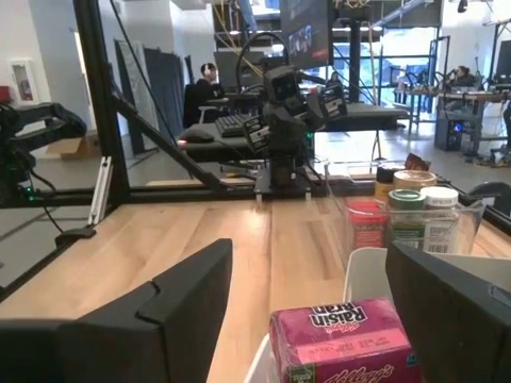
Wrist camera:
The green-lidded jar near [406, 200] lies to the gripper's right.
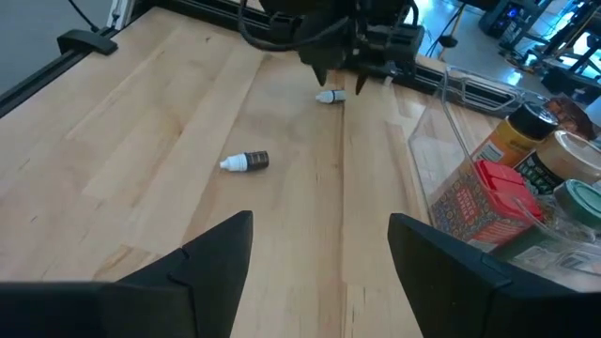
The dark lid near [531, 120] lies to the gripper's right.
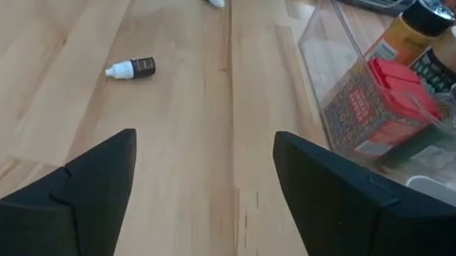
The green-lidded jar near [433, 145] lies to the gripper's right.
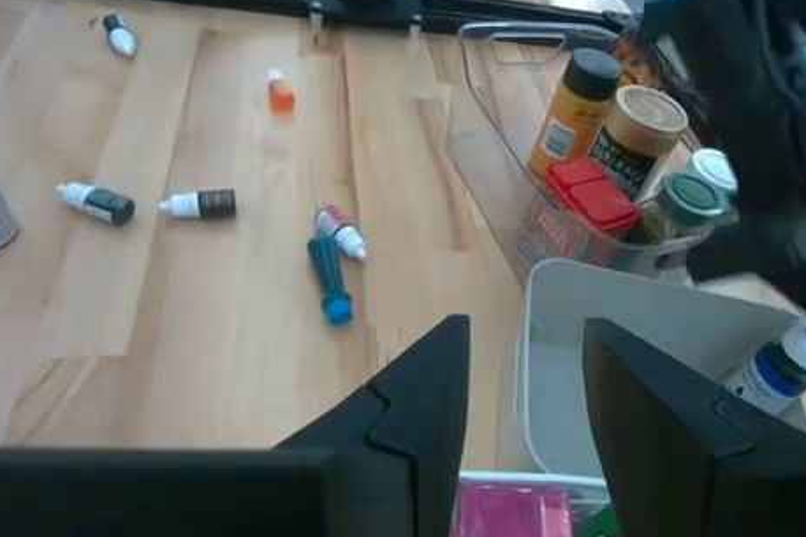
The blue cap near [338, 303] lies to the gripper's left.
